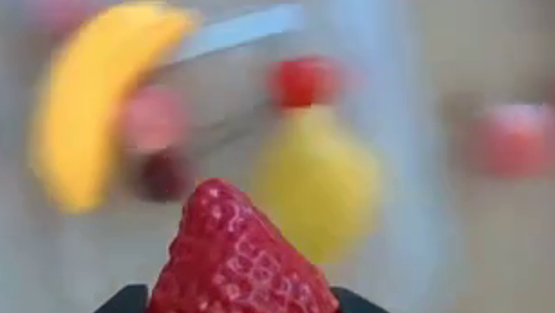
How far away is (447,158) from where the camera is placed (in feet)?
0.876

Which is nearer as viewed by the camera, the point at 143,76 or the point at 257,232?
the point at 257,232

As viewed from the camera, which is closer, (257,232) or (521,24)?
(257,232)

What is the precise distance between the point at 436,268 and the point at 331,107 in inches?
3.31

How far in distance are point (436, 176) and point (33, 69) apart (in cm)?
19.0

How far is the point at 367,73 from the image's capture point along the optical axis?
273mm

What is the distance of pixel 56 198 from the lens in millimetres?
262

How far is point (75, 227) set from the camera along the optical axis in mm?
260

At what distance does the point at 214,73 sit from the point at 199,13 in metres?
0.029

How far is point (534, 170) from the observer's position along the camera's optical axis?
0.830 ft

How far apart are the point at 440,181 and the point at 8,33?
0.694 feet

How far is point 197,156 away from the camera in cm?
26.2

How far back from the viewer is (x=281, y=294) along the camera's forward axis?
0.294ft

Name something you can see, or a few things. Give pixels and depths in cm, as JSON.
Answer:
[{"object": "tupperware", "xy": [158, 123], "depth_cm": 25.2}, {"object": "red strawberry", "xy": [239, 290], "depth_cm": 8.8}]

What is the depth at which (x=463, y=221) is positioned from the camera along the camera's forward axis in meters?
0.264

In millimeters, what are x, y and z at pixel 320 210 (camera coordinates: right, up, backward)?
(15, -21, -224)

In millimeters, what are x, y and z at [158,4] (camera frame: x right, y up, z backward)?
(-52, 65, -257)
